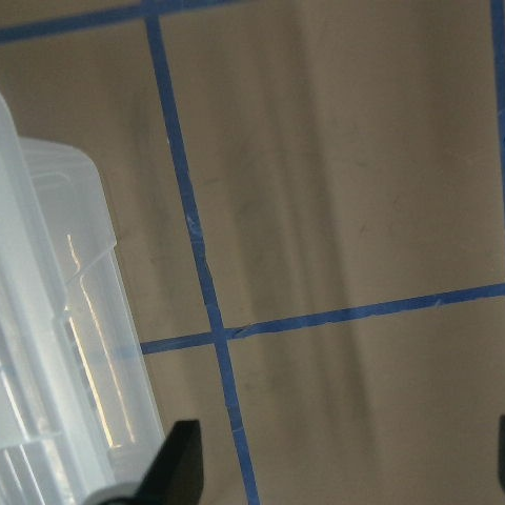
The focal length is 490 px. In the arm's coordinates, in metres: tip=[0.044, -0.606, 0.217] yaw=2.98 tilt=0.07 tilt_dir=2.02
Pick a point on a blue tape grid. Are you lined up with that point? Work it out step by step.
Blue tape grid: pixel (229, 334)
Spot straight below the gripper: (314, 279)
Error right in the picture ≈ -0.068 m
Error up in the picture ≈ -0.043 m
Picture right, in the arm's axes = (cos(yaw), sin(yaw)) = (cos(2.98), sin(2.98)) = (-0.987, 0.161)
Picture up, in the arm's axes = (-sin(yaw), cos(yaw)) = (-0.161, -0.987)
Move = error right * picture right + error up * picture up = -0.068 * (-0.987, 0.161) + (-0.043) * (-0.161, -0.987) = (0.074, 0.031) m
Goal = tip + move = (0.044, -0.606) + (0.074, 0.031) = (0.118, -0.575) m
Distance to move = sqrt(0.074^2 + 0.031^2) = 0.080 m
Lined up (within 0.02 m)? 0.080 >= 0.02, so no
